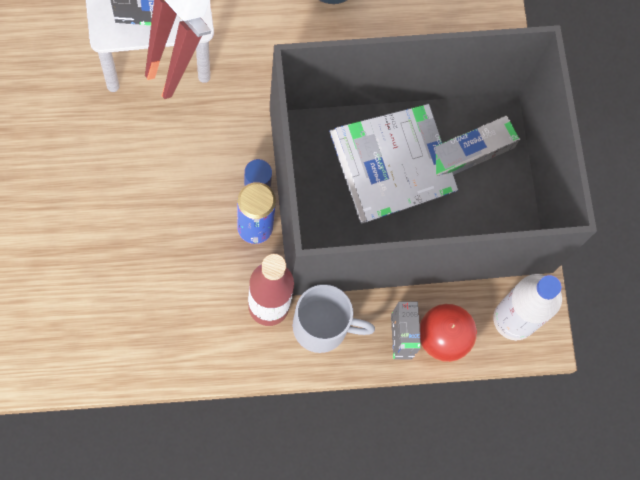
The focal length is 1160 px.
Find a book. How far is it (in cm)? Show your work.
Position in the image: (391, 162)
Endpoints: (378, 117), (409, 206)
Size in pixels = √((409 − 378)² + (206 − 117)²) = 94 px
Physical size ≈ 13.7 cm
Distance = focal length × physical size / size in pixels = 1160 × 13.7 / 94 = 169.1 cm
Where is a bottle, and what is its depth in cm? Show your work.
Position in the image: (528, 306)
Endpoints: (512, 289), (545, 322)
Size in pixels = √((545 − 512)² + (322 − 289)²) = 47 px
Physical size ≈ 6.3 cm
Distance = focal length × physical size / size in pixels = 1160 × 6.3 / 47 = 155.5 cm
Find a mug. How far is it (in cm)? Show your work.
Position in the image: (325, 319)
Endpoints: (315, 286), (339, 344)
Size in pixels = √((339 − 315)² + (344 − 286)²) = 63 px
Physical size ≈ 8.8 cm
Distance = focal length × physical size / size in pixels = 1160 × 8.8 / 63 = 162.0 cm
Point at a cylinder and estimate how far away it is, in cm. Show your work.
Position in the image: (258, 172)
Endpoints: (244, 172), (271, 173)
Size in pixels = √((271 − 244)² + (173 − 172)²) = 27 px
Physical size ≈ 4.0 cm
Distance = focal length × physical size / size in pixels = 1160 × 4.0 / 27 = 171.9 cm
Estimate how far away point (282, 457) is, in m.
2.42
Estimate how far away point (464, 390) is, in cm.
249.0
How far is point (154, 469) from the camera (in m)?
2.40
